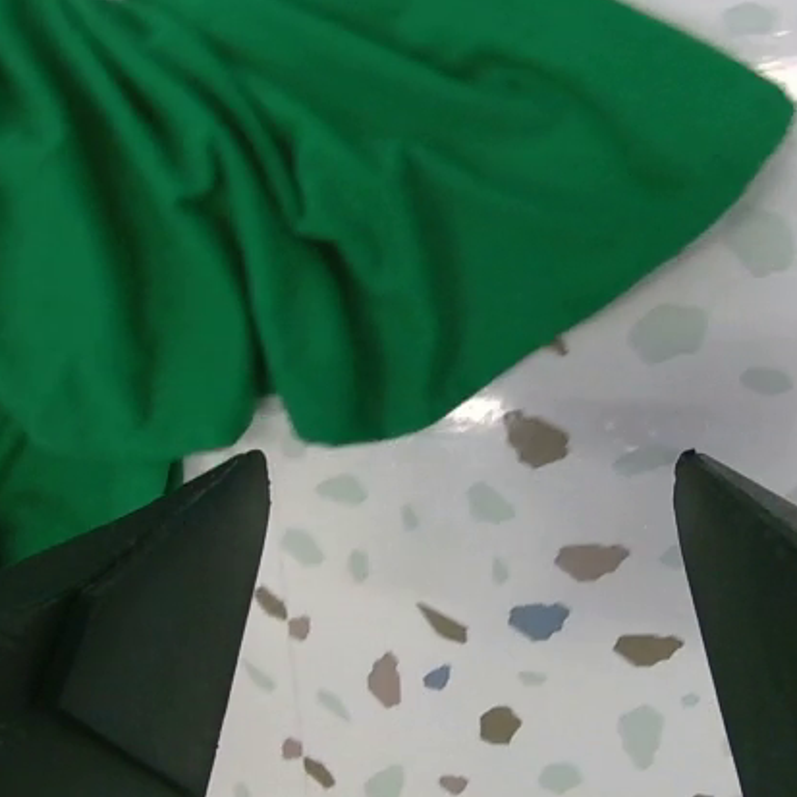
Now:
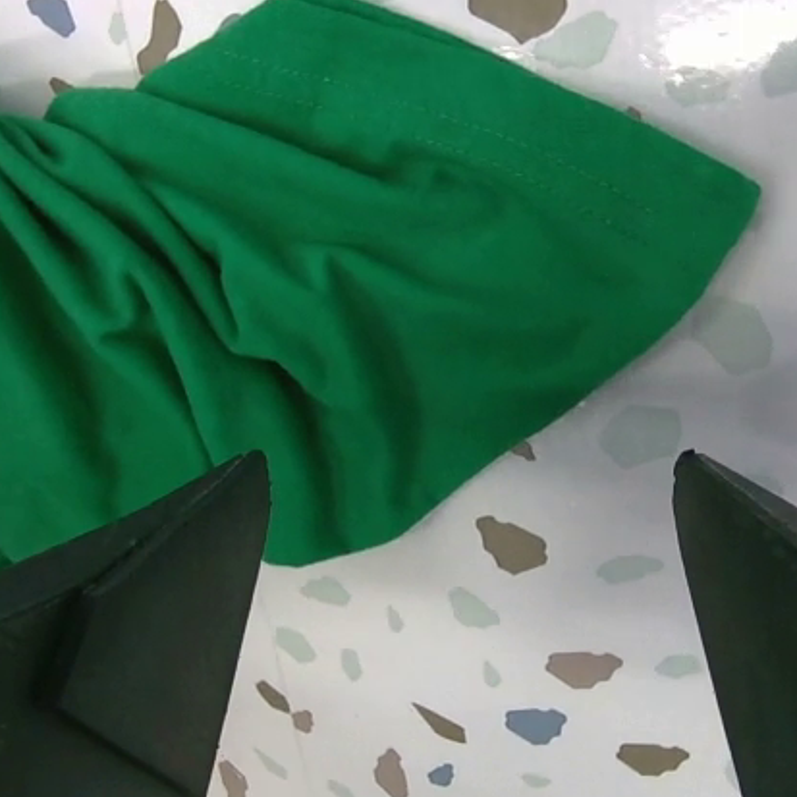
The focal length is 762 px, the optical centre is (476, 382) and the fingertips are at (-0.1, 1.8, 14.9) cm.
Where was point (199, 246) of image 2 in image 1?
[275, 128]
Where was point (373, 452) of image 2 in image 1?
[416, 340]
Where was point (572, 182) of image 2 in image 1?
[632, 94]
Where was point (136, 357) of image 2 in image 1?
[202, 228]
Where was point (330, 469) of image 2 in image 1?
[372, 356]
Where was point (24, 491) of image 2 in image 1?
[63, 358]
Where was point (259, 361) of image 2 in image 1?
[318, 244]
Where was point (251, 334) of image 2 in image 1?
[318, 215]
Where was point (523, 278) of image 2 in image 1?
[576, 181]
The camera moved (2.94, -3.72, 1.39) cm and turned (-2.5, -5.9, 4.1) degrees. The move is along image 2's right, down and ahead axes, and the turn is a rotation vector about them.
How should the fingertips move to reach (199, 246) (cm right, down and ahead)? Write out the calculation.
Same point in image 1: (275, 128)
Lens distortion: small
Corrected for the turn = (275, 128) rotated by (2.5, 5.9, -4.1) degrees = (336, 109)
Parallax in x = 336 - 199 = 137 px
Pixels from centre = 336 - 476 = -140 px
Depth = (focal length · move right - pixels from centre · move ahead) / parallax = (762 · 2.94 - (-140) · 1.39) / 137 = (2240.28 - (-194.6)) / 137 = 2434.88 / 137 = 17.8 cm
Right of the camera = (x - centre x) · depth / focal length = (199 - 476) · 17.8 / 762 = -6.5 cm
Down from the camera = (y - centre y) · depth / focal length = (246 - 382) · 17.8 / 762 = -3.2 cm
From the fingertips = (right, down, depth) - fingertips = (-6.5, -3.2, 17.8) - (-0.1, 1.8, 14.9) = (-6.4, -5.0, 2.9) cm
Would the fingertips close on that exact spot? no
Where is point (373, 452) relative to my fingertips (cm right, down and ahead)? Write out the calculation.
Same point in image 1: (416, 340)
Lens distortion: small
Corrected for the turn = (416, 340) rotated by (2.5, 5.9, -4.1) degrees = (490, 308)
Parallax in y = 308 - 452 = -144 px
Pixels from centre = 308 - 382 = -74 px
Depth = (focal length · move down - pixels from centre · move ahead) / parallax = (762 · (-3.72) - (-74) · 1.39) / (-144) = (-2834.64 - (-102.86)) / (-144) = -2731.78 / (-144) = 19.0 cm
Right of the camera = (x - centre x) · depth / focal length = (373 - 476) · 19.0 / 762 = -2.6 cm
Down from the camera = (y - centre y) · depth / focal length = (452 - 382) · 19.0 / 762 = 1.7 cm
From the fingertips = (right, down, depth) - fingertips = (-2.6, 1.7, 19.0) - (-0.1, 1.8, 14.9) = (-2.5, -0.1, 4.1) cm
Would the fingertips close on that exact spot? no
